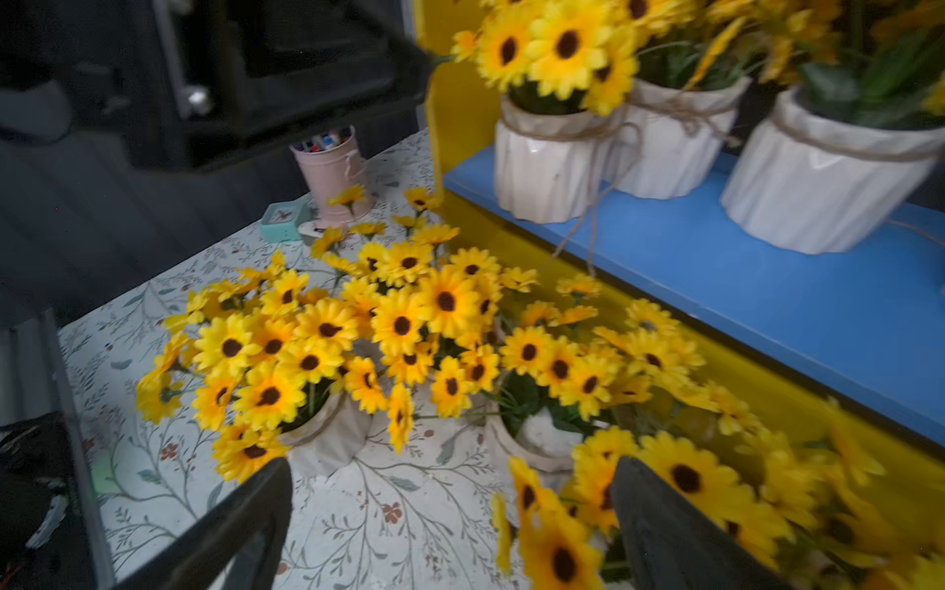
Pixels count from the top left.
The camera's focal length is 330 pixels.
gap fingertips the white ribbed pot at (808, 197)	283mm
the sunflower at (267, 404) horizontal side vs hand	Left
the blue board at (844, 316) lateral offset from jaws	Right by 239mm
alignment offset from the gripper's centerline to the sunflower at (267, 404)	Left by 114mm; down by 56mm
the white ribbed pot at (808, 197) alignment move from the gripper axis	Right by 230mm; up by 41mm
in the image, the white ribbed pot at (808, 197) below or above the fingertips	Above
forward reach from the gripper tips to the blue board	117mm
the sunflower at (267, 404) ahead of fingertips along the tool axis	84mm
